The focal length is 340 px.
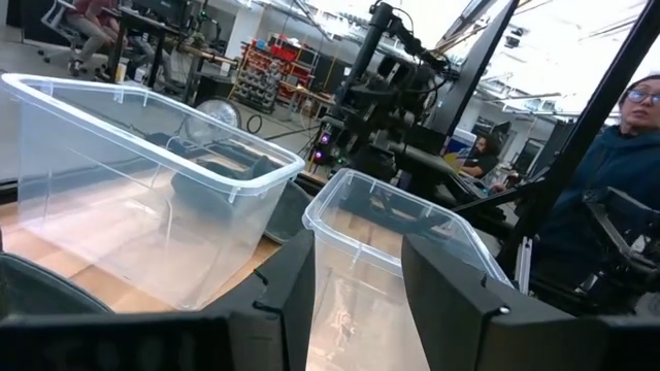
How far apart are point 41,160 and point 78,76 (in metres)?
3.05

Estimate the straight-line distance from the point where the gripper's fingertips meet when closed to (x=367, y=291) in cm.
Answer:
18.4

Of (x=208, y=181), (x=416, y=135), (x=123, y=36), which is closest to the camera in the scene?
(x=208, y=181)

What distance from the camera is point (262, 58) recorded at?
4.34m

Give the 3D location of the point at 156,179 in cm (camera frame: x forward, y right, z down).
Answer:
(28.8, -15.3, -0.8)

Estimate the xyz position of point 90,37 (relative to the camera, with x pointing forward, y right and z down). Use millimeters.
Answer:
(3133, -2301, -1435)

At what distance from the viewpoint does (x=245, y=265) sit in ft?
1.30

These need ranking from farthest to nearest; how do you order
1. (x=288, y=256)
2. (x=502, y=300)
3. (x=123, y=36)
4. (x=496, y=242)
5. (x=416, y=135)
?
(x=123, y=36) → (x=416, y=135) → (x=496, y=242) → (x=288, y=256) → (x=502, y=300)

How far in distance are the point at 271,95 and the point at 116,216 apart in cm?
419.9

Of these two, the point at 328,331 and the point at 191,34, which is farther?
the point at 191,34

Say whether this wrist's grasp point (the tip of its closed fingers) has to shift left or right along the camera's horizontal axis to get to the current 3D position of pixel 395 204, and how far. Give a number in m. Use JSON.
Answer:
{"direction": "right", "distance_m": 0.078}

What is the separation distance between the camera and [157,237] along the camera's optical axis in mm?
312

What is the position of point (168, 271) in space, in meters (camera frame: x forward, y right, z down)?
(0.321, -0.159, 0.080)

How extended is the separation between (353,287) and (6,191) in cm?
42.1

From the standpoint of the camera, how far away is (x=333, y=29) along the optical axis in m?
4.52

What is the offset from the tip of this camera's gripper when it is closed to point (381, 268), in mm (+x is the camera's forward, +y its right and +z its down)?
(159, 29, 45)

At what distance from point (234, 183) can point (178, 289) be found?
132mm

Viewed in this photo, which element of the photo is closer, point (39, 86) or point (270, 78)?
point (39, 86)

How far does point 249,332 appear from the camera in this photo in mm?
43

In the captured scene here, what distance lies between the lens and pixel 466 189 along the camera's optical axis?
922 millimetres

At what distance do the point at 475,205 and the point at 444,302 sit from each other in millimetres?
780

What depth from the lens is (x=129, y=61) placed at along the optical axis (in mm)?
3255

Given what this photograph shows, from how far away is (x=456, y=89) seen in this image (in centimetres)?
106.0

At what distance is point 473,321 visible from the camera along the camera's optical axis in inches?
2.51

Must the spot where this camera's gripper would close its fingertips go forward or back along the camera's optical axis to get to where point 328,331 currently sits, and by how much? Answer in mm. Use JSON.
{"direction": "forward", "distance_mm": 191}

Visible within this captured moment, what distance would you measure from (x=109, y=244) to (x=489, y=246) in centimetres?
67.5

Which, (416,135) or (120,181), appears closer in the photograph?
(120,181)
